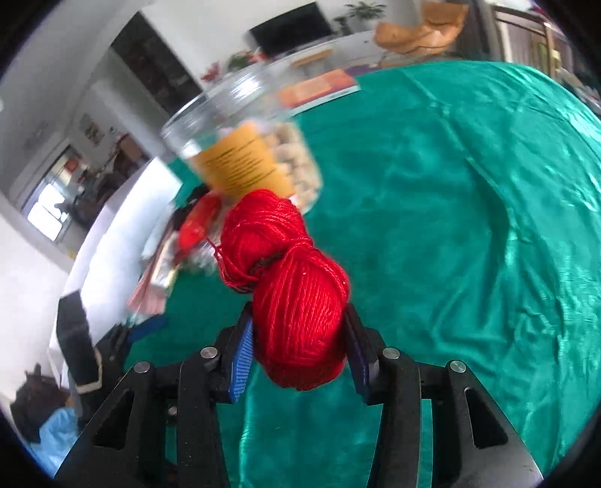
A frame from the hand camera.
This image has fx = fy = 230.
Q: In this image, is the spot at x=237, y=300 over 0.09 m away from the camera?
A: yes
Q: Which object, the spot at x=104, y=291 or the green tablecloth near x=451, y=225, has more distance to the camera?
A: the spot at x=104, y=291
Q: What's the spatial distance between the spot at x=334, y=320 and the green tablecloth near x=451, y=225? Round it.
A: 0.14 m
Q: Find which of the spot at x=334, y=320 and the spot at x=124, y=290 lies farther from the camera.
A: the spot at x=124, y=290
